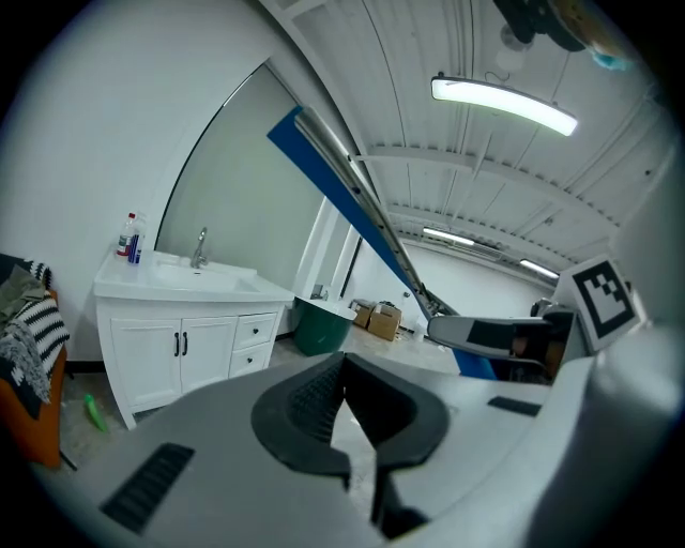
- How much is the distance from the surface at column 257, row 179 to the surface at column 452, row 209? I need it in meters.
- 3.42 metres
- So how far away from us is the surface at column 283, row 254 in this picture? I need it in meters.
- 1.82 metres
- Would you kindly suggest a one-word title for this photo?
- Washstand
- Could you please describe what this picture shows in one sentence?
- A fisheye view past a dark gripper shows a room with a white sink cabinet and a mirror, a green bin, cardboard boxes, a chair draped with fabrics, and bright ceiling lights.
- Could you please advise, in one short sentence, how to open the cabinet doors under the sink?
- Grip a dark handle and gently pull the door outward.
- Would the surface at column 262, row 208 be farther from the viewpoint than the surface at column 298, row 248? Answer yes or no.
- no
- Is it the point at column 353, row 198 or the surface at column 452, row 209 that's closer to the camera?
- the point at column 353, row 198
